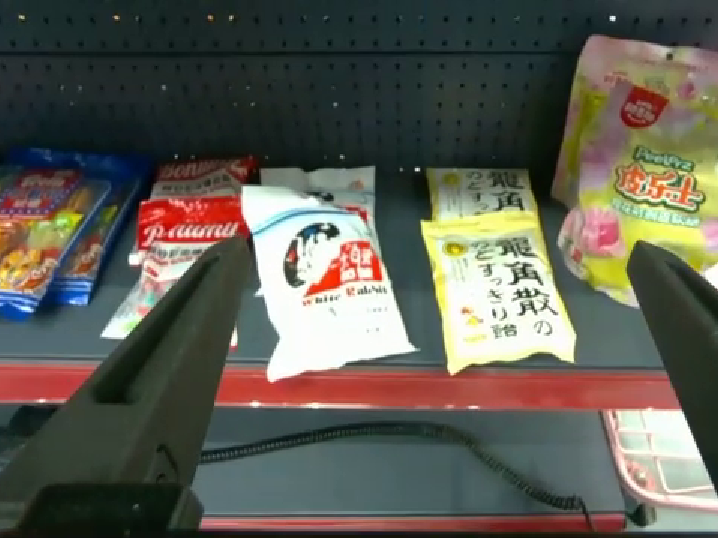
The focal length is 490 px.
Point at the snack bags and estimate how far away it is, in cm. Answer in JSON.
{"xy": [332, 269], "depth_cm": 44.7}
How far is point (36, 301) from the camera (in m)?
0.446
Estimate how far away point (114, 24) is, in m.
0.471
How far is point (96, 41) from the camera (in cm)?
48.3
